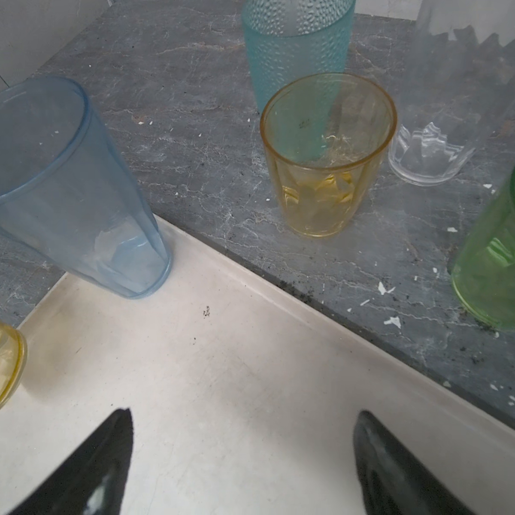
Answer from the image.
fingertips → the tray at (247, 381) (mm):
116
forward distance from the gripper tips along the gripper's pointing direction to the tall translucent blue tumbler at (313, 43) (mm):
164
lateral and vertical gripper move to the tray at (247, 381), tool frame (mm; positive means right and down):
(6, 79)
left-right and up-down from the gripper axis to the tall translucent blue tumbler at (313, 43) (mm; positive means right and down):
(49, -120)
